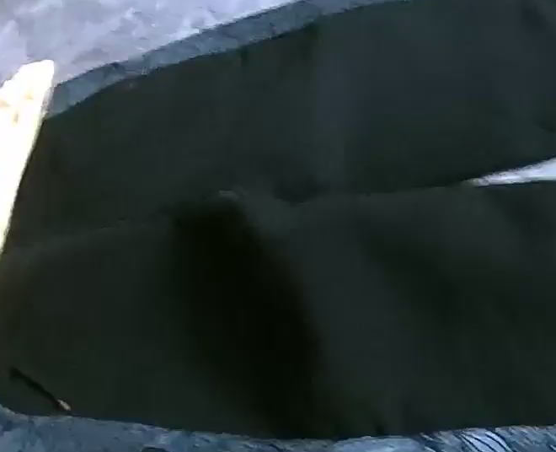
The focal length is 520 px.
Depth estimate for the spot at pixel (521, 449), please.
7.6 inches
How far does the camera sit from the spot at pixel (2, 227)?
17.9 inches
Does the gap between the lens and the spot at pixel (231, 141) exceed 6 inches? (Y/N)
Y
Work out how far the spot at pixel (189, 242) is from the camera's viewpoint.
12.9 inches
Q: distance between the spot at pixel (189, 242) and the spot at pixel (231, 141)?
3.0 inches
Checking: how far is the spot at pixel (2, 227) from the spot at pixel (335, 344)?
14.5 inches
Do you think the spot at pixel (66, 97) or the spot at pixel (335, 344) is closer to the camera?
the spot at pixel (335, 344)
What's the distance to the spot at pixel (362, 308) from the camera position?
10.0 inches
